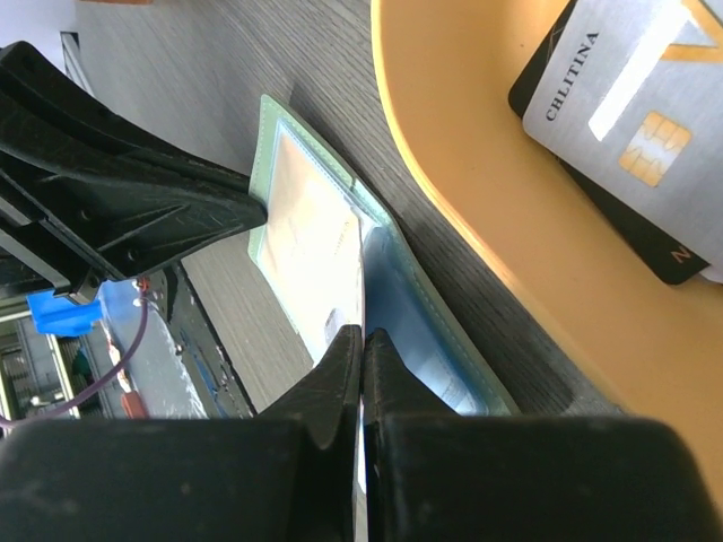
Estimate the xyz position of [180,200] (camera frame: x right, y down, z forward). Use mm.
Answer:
(-81, -31, 220)

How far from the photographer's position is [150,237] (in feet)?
0.784

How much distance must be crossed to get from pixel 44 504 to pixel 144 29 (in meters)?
0.390

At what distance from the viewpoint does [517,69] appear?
0.108 m

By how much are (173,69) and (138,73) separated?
0.290 feet

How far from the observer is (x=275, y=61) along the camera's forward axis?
209 mm

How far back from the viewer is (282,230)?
0.741 ft

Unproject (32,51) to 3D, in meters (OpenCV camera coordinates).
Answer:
(-0.138, -0.092, 0.207)

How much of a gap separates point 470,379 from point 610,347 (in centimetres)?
7.3

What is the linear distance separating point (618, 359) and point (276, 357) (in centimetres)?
23.6

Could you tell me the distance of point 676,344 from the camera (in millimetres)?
78

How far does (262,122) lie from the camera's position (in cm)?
21.3

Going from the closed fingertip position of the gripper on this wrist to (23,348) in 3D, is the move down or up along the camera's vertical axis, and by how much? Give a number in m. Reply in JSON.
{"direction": "down", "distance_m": 0.618}

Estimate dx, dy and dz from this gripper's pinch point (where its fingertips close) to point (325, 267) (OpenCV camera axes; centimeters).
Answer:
(-1.5, -2.1, 5.2)

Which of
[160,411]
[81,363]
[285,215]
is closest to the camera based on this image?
[285,215]

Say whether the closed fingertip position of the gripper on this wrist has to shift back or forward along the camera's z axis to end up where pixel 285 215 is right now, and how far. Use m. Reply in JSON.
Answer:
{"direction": "forward", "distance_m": 0.071}

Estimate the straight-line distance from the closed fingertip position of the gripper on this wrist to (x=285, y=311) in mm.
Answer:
113

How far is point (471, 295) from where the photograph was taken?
0.480 ft

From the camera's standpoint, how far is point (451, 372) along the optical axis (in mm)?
147

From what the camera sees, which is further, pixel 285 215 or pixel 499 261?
pixel 285 215

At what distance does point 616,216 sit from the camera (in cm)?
9.4

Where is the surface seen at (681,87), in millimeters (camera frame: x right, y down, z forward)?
(53, -30, 79)

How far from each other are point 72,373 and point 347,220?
4686mm

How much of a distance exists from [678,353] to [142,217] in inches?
8.54

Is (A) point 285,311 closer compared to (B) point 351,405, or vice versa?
(B) point 351,405

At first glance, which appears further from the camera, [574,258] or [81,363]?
[81,363]

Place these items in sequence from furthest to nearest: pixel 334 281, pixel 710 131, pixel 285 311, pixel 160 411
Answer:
pixel 160 411
pixel 285 311
pixel 334 281
pixel 710 131
